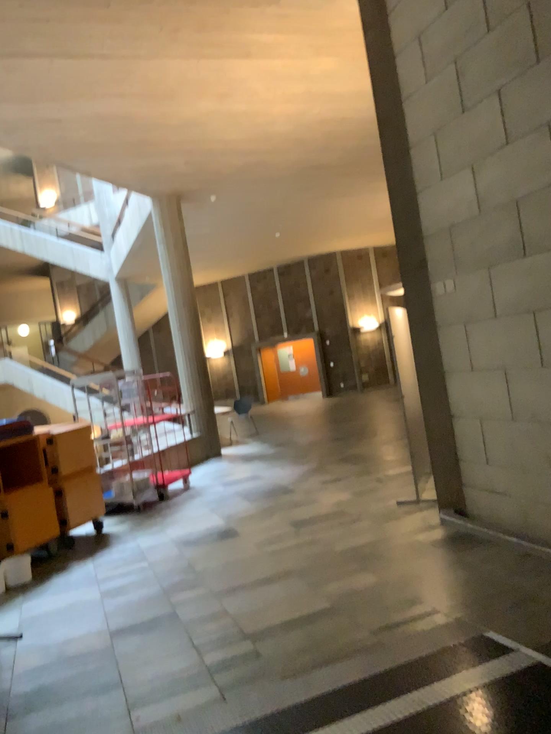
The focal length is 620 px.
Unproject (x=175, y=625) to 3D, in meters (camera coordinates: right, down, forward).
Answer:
(-0.67, 1.71, 4.04)

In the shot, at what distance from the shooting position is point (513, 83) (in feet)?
13.4

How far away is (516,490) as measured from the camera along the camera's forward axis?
15.1 ft

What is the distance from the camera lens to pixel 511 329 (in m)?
4.49

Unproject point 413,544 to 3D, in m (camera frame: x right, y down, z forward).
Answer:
(1.06, 1.40, 4.80)

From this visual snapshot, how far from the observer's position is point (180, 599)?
4473 mm

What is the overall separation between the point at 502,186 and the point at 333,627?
10.4 ft

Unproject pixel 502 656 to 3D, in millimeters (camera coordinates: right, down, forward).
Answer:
(1087, 1407, 2971)

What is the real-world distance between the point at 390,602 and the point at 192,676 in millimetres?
1285

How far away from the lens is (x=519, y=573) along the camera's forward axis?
3.95 m

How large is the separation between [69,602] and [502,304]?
13.1 ft

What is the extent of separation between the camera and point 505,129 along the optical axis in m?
4.23

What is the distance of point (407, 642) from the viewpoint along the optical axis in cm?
329

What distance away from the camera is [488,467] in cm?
489

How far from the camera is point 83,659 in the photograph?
375 centimetres
